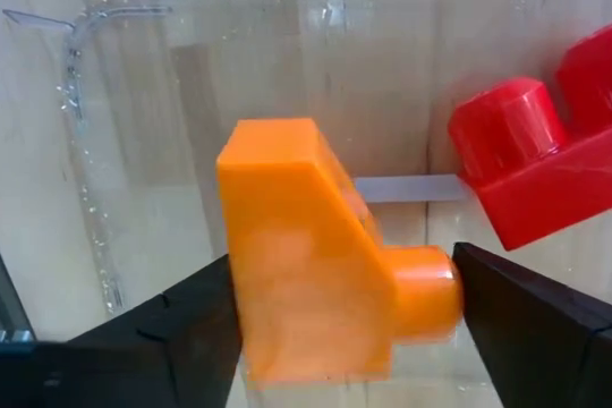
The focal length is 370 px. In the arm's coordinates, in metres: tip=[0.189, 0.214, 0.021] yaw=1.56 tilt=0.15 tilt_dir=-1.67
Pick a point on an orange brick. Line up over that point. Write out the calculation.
Orange brick: pixel (295, 249)
Spot straight below the gripper: (364, 265)
Offset right in the image ≈ -0.013 m
Offset up in the image ≈ 0.019 m
Image right, in the arm's axes = (cos(yaw), sin(yaw)) = (cos(1.56), sin(1.56)) = (0.011, 1.000)
Image up, in the arm's axes = (-sin(yaw), cos(yaw)) = (-1.000, 0.011)
Move = offset right × image right + offset up × image up = -0.013 × (0.011, 1.000) + 0.019 × (-1.000, 0.011) = (-0.019, -0.013) m
Target = tip + move = (0.189, 0.214) + (-0.019, -0.013) = (0.170, 0.201) m
Distance to move = √((-0.019)² + (-0.013)²) = 0.023 m
Lined up before the move (within 0.02 m)? 0.023 ≥ 0.02, so no
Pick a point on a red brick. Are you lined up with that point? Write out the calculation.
Red brick: pixel (579, 125)
Spot straight below the gripper: (364, 265)
Offset right in the image ≈ 0.055 m
Offset up in the image ≈ 0.042 m
Image right, in the arm's axes = (cos(yaw), sin(yaw)) = (cos(1.56), sin(1.56)) = (0.011, 1.000)
Image up, in the arm's axes = (-sin(yaw), cos(yaw)) = (-1.000, 0.011)
Move = offset right × image right + offset up × image up = 0.055 × (0.011, 1.000) + 0.042 × (-1.000, 0.011) = (-0.041, 0.055) m
Target = tip + move = (0.189, 0.214) + (-0.041, 0.055) = (0.148, 0.269) m
Distance to move = √((-0.041)² + 0.055²) = 0.069 m
Lined up (within 0.02 m)? 0.069 ≥ 0.02, so no
